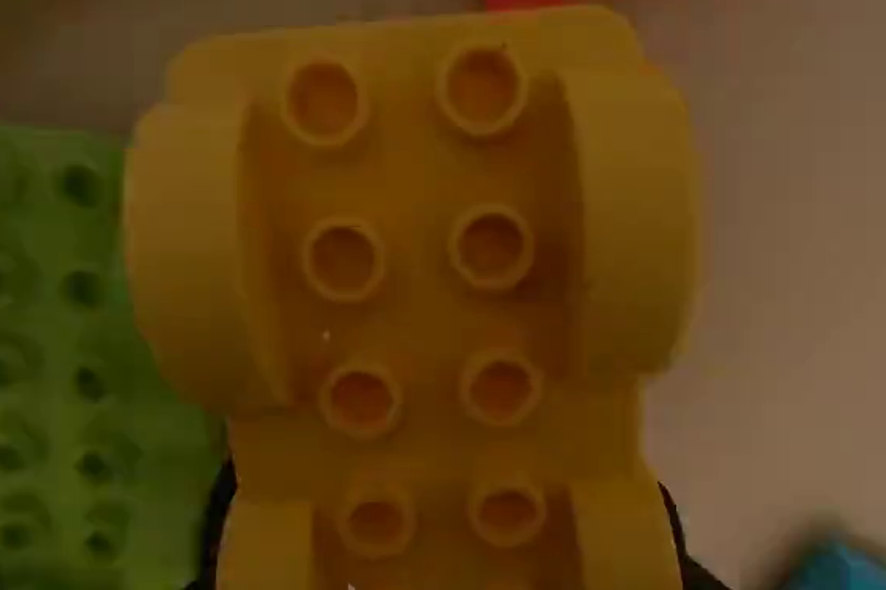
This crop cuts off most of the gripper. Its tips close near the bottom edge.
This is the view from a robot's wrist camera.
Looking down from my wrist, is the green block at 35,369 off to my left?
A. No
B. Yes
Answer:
B
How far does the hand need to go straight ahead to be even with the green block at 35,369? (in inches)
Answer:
0.7 in
